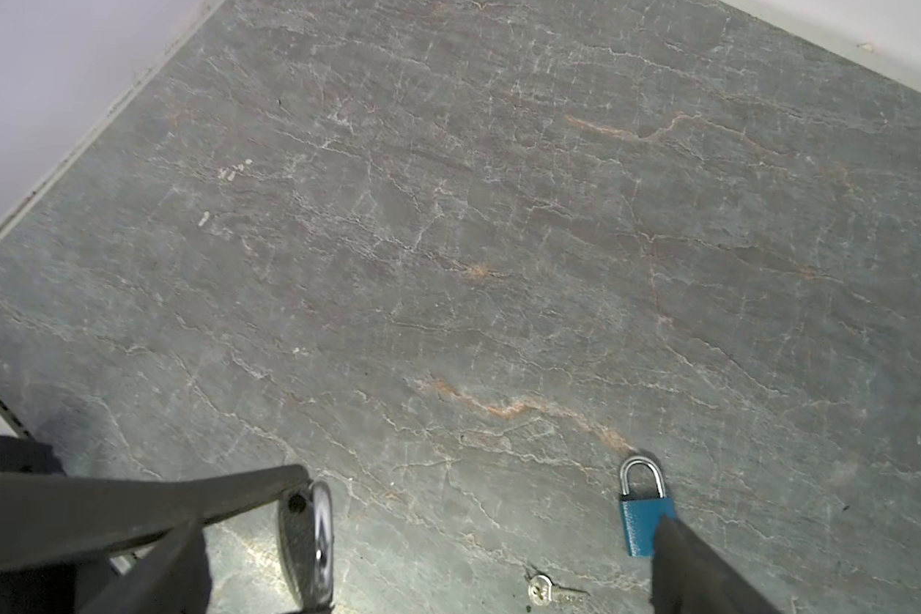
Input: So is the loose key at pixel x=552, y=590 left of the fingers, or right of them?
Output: right
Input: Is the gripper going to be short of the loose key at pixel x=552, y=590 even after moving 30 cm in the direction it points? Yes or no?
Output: no
